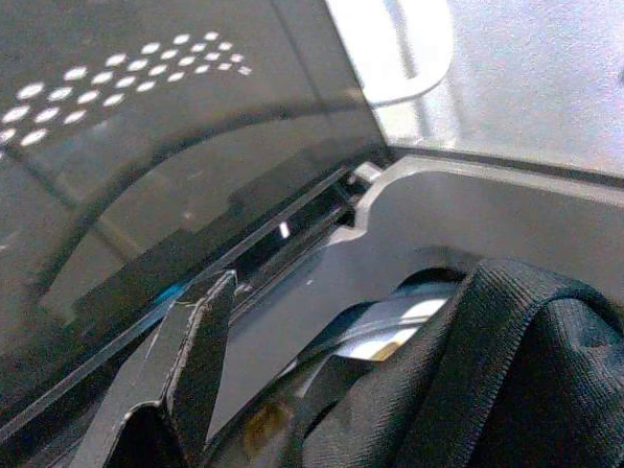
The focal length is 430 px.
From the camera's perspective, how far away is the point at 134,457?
6.6cm

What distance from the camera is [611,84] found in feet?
1.655

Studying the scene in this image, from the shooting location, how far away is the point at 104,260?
25.4 cm

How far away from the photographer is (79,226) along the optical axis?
9.50 inches

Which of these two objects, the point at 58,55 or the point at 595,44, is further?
the point at 595,44

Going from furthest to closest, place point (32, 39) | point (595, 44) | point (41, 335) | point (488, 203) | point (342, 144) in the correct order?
point (595, 44), point (342, 144), point (488, 203), point (41, 335), point (32, 39)

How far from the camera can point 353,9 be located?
0.515 meters

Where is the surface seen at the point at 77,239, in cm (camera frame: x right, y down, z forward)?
(-13.7, 0.3, 24.2)

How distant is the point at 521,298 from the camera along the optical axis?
0.081m

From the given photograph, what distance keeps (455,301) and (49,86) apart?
0.744ft

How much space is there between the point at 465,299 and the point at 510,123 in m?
0.621

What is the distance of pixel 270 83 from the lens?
0.937 ft

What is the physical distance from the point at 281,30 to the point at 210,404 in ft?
0.848

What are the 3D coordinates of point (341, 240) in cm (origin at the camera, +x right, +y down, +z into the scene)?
(2.1, 0.5, 31.3)

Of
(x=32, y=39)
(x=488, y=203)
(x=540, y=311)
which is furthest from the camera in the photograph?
(x=488, y=203)

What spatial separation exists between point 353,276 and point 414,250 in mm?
54

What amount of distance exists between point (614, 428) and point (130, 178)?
0.253 m

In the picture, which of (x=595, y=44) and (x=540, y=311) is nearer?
(x=540, y=311)

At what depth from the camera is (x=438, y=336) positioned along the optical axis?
0.324 feet

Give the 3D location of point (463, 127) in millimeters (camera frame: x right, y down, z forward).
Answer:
(248, -175, 688)

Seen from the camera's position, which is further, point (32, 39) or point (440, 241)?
point (440, 241)

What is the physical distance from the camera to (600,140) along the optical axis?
553 mm

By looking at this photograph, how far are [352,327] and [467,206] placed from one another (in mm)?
147
